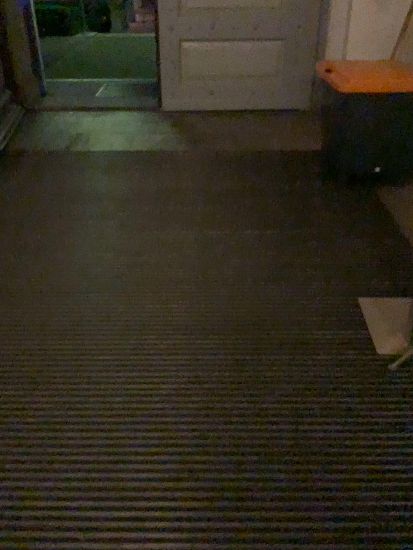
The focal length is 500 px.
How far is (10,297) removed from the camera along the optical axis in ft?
7.96

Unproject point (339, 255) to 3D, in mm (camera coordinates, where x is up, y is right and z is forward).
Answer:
(106, 724, 2752)

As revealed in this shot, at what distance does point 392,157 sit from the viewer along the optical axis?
3267 mm

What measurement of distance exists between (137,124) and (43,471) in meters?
3.94

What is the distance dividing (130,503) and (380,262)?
1.81 metres

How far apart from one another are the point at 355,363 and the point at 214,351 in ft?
1.86

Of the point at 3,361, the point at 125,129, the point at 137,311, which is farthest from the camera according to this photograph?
the point at 125,129

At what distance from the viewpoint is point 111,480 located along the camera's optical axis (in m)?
1.56

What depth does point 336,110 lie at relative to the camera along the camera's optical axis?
323 cm

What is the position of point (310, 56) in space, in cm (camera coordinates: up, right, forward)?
(208, 99, 479)

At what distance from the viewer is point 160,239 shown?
293 cm

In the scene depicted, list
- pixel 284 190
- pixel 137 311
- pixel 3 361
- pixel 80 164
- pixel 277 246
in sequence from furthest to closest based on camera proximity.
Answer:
1. pixel 80 164
2. pixel 284 190
3. pixel 277 246
4. pixel 137 311
5. pixel 3 361

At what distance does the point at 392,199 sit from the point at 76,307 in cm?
219

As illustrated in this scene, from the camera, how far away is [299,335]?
216 cm

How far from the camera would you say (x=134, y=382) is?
1926 mm

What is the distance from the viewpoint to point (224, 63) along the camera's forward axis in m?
4.89

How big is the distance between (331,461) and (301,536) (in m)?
0.28

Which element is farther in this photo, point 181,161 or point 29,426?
point 181,161

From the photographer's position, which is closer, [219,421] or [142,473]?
[142,473]

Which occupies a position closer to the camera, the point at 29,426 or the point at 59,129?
the point at 29,426

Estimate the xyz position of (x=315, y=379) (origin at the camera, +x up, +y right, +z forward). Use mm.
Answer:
(-403, 418, 1931)

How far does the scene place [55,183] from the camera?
3687 millimetres

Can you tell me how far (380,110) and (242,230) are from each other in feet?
3.74
